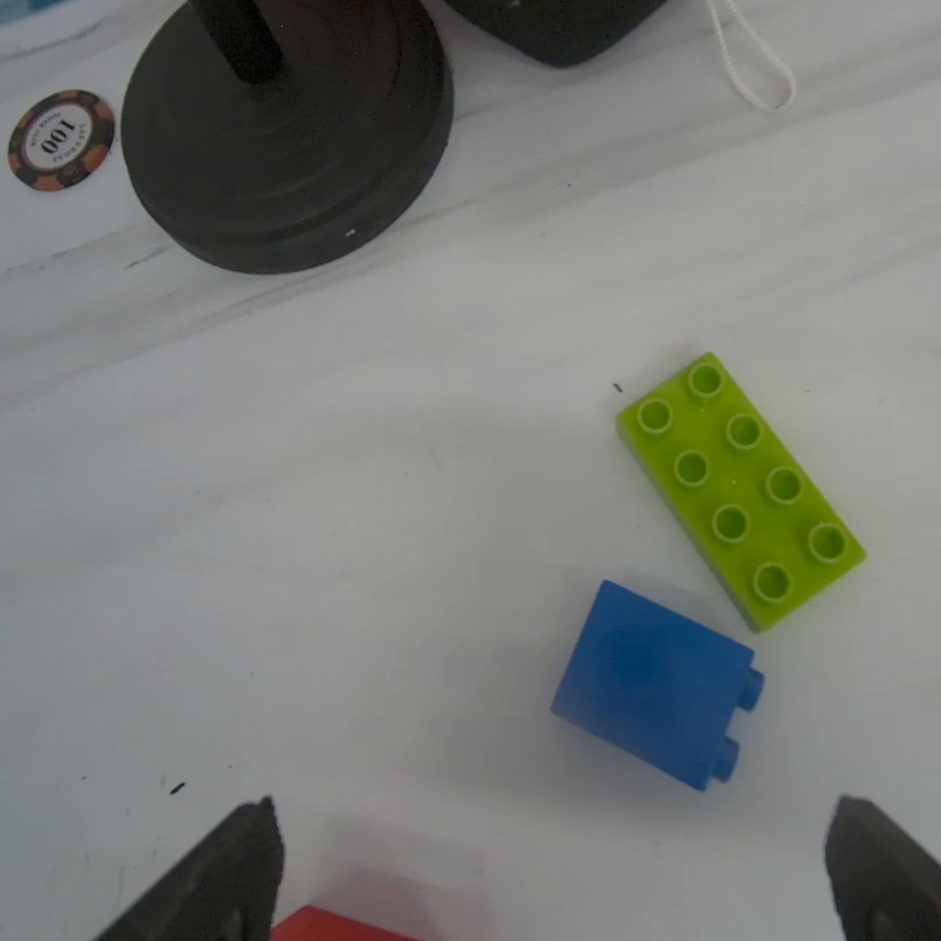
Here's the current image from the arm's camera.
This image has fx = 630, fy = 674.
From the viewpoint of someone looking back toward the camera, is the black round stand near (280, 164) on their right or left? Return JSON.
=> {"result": "right"}
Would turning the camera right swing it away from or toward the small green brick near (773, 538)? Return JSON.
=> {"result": "toward"}
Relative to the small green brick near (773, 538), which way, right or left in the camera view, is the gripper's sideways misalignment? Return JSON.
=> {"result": "left"}
